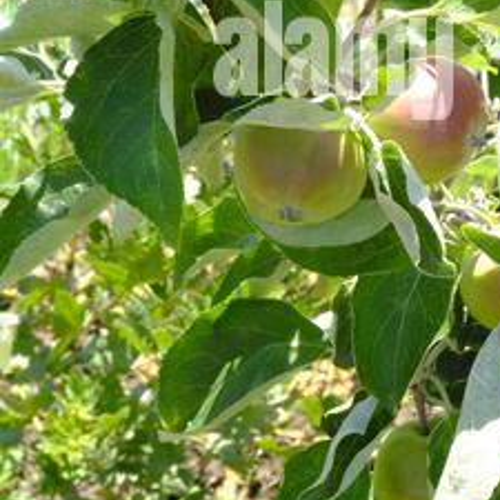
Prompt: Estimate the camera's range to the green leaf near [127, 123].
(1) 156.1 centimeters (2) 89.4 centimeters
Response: 2

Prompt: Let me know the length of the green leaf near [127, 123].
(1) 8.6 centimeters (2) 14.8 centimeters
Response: 1

